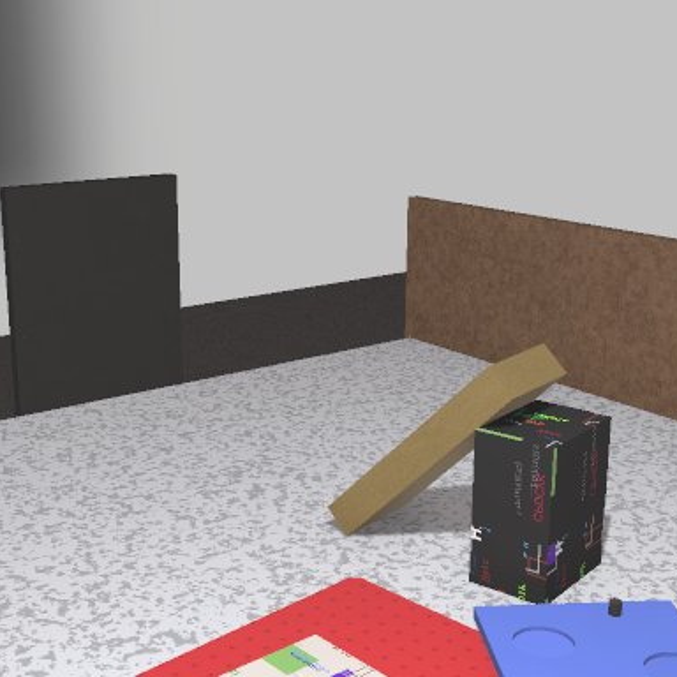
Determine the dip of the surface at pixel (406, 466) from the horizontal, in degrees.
approximately 90°
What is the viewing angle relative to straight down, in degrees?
approximately 75°
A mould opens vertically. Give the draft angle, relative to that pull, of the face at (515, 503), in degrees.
approximately 0°
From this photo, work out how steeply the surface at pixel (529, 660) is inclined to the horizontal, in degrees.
approximately 6°
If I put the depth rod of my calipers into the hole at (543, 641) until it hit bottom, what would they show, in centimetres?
approximately 0.4 cm
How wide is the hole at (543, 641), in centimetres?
approximately 4.8 cm
